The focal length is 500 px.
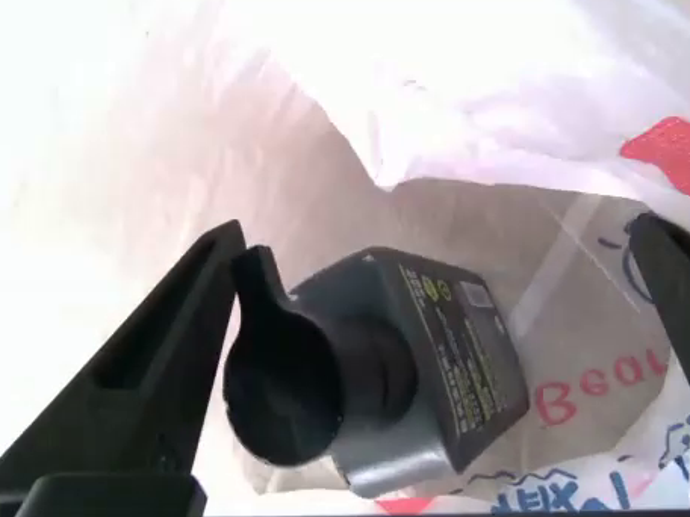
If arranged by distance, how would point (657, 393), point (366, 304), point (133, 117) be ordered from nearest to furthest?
point (366, 304)
point (657, 393)
point (133, 117)

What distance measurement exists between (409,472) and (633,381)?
0.347ft

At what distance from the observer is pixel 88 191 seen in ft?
0.669

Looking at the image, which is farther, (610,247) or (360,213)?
(360,213)

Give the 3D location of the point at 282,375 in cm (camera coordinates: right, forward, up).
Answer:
(-1.1, 9.3, -2.2)

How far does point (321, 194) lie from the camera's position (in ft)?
0.808

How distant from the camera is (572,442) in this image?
0.176 m

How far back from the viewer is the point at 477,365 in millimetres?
145

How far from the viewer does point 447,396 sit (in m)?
0.118

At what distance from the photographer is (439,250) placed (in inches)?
8.61

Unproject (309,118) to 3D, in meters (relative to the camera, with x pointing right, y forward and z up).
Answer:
(-0.016, 0.233, 0.065)

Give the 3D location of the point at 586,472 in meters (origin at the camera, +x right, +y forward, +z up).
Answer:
(0.085, 0.165, -0.075)

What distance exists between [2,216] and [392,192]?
0.157 m

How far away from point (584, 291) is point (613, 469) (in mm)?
65

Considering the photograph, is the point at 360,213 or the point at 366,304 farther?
the point at 360,213

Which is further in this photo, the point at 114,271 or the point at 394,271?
the point at 114,271

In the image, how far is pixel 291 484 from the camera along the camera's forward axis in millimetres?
216

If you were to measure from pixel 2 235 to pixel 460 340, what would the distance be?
180 millimetres

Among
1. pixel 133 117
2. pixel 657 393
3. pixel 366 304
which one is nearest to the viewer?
pixel 366 304

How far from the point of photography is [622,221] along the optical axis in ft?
0.582

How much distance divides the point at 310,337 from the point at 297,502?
0.153m

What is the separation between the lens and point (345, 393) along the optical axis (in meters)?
0.089
